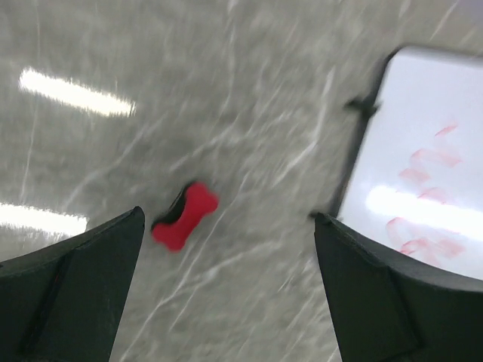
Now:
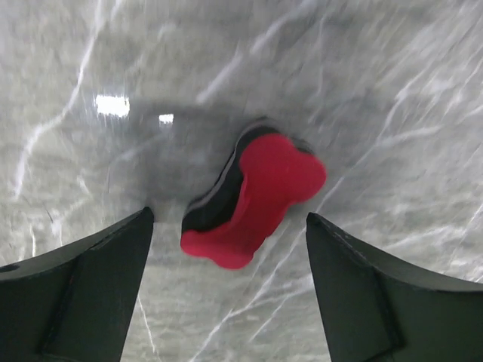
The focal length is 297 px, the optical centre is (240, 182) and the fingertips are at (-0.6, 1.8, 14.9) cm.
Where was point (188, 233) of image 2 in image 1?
[158, 224]
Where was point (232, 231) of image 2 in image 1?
[178, 226]
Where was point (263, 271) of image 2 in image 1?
[184, 266]
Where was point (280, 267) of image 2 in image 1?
[194, 263]
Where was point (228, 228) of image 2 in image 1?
[176, 224]
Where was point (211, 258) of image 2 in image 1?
[168, 245]
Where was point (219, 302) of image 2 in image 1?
[157, 290]
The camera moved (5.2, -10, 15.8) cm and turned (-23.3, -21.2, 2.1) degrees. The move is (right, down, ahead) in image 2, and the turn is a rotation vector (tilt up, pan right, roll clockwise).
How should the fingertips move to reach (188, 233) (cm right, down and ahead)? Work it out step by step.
Same point in image 1: (158, 224)
Lens distortion: small
Without the rotation = (158, 224) rotated by (23.3, 21.2, -2.1) degrees = (270, 101)
Disparity in y = 101 - 233 = -132 px
Pixels from centre = 101 - 182 = -81 px
Depth = (focal length * move down - pixels from centre * move ahead) / disparity = (297 * (-10) - (-81) * 15.8) / (-132) = (-2970 - (-1279.8)) / (-132) = -1690.2 / (-132) = 12.8 cm
Right of the camera = (x - centre x) * depth / focal length = (188 - 240) * 12.8 / 297 = -2.2 cm
Down from the camera = (y - centre y) * depth / focal length = (233 - 182) * 12.8 / 297 = 2.2 cm
From the fingertips = (right, down, depth) - fingertips = (-2.2, 2.2, 12.8) - (-0.6, 1.8, 14.9) = (-1.6, 0.4, -2.1) cm
Between the fingers? maybe
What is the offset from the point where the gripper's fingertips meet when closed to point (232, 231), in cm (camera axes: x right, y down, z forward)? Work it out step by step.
Same point in image 1: (178, 226)
Lens distortion: small
Without the rotation = (178, 226) rotated by (23.3, 21.2, -2.1) degrees = (290, 102)
Disparity in y = 102 - 231 = -129 px
Pixels from centre = 102 - 182 = -80 px
Depth = (focal length * move down - pixels from centre * move ahead) / disparity = (297 * (-10) - (-80) * 15.8) / (-129) = (-2970 - (-1264)) / (-129) = -1706 / (-129) = 13.2 cm
Right of the camera = (x - centre x) * depth / focal length = (232 - 240) * 13.2 / 297 = -0.4 cm
Down from the camera = (y - centre y) * depth / focal length = (231 - 182) * 13.2 / 297 = 2.2 cm
From the fingertips = (right, down, depth) - fingertips = (-0.4, 2.2, 13.2) - (-0.6, 1.8, 14.9) = (0.2, 0.4, -1.7) cm
Between the fingers? yes
